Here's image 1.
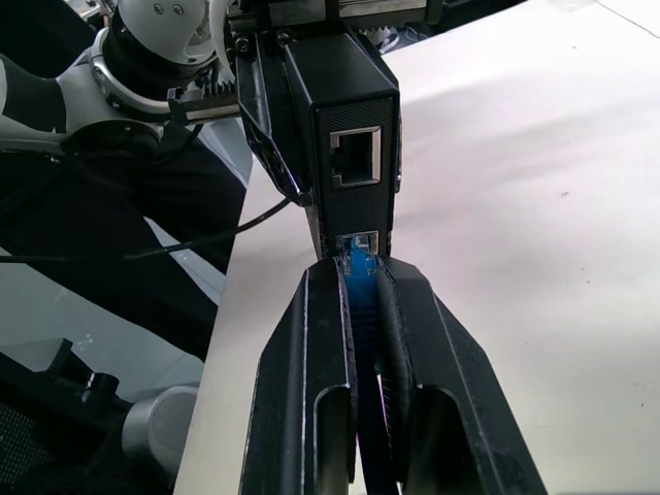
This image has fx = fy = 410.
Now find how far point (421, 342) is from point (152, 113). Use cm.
Between point (152, 113) and point (421, 342), the distance is 25.5 cm.
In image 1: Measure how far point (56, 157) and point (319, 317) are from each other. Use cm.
Measured point to point, point (56, 157) and point (319, 317) are 27.1 cm apart.
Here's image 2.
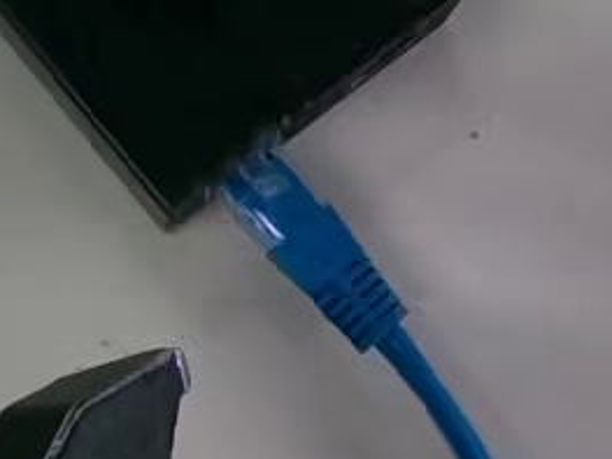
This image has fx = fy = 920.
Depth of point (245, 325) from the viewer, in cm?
Point (245, 325) appears at a camera distance of 13.9 cm.
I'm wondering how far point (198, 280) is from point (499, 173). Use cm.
The Euclidean distance from point (499, 173) to point (198, 280) measures 5.0 cm.
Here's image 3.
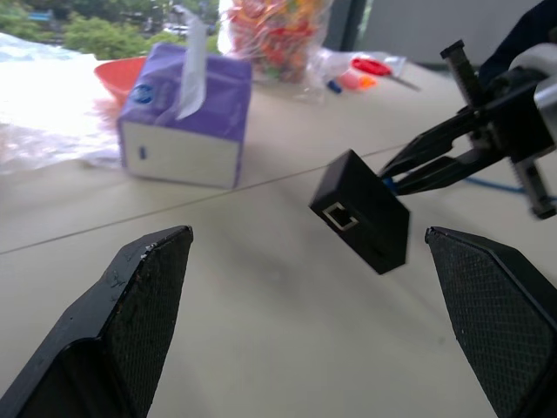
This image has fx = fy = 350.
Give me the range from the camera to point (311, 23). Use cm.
Relative to the camera, point (311, 23) sits at a depth of 45.7 cm.
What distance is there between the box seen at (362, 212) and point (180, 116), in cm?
The box seen at (362, 212) and point (180, 116) are 14.6 cm apart.
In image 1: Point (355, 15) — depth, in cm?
In camera coordinates, point (355, 15) has a depth of 12.1 cm.
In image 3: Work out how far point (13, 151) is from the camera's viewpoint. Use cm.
Measured from the camera, point (13, 151) is 24.9 cm away.
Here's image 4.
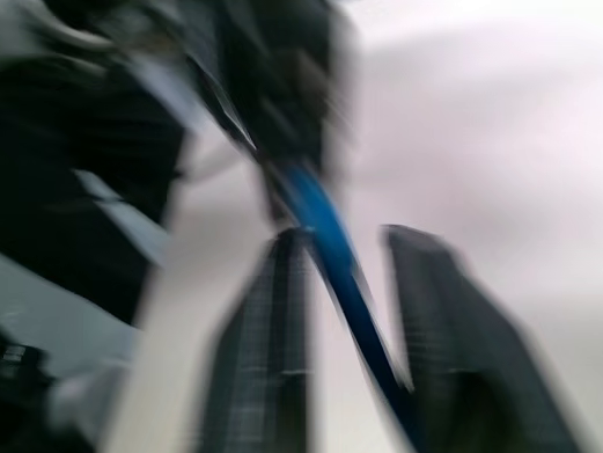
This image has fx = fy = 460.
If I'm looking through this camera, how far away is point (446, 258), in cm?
Measured from the camera, point (446, 258) is 8.1 cm away.
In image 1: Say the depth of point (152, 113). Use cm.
Point (152, 113) has a depth from the camera of 26.1 cm.
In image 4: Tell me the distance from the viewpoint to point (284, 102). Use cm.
Point (284, 102) has a depth from the camera of 11.1 cm.
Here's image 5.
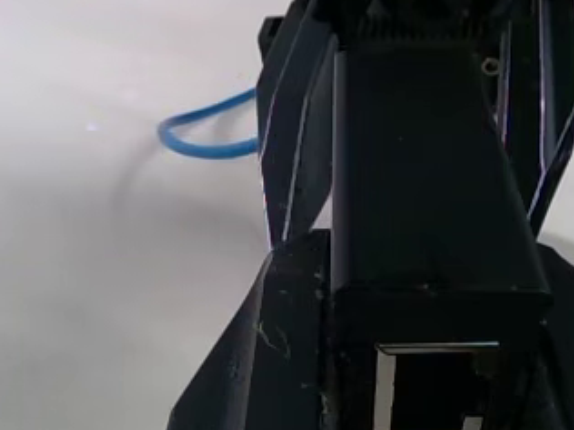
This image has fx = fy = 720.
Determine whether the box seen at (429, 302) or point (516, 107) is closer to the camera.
Of the two, the box seen at (429, 302) and point (516, 107), the one nearest the camera is the box seen at (429, 302).
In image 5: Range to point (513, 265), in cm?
Seen from the camera, point (513, 265) lies at a depth of 6.7 cm.
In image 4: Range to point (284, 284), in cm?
Point (284, 284) is at a depth of 7.7 cm.
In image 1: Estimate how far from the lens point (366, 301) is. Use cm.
The range from the camera to point (366, 301) is 8.2 cm.
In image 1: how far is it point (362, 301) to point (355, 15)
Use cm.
distance from point (362, 301) to point (355, 15) is roughly 9.0 cm
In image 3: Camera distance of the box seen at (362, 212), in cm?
The box seen at (362, 212) appears at a camera distance of 17.6 cm.
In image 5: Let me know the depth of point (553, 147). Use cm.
The range from the camera to point (553, 147) is 12.6 cm.
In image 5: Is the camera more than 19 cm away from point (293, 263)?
No
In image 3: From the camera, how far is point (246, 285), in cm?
The camera depth at point (246, 285) is 20.6 cm.
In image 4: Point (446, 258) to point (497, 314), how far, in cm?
The segment joining point (446, 258) and point (497, 314) has a length of 1.4 cm.
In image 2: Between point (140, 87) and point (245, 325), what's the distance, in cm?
Going straight from point (140, 87) to point (245, 325) covers 3.7 cm.
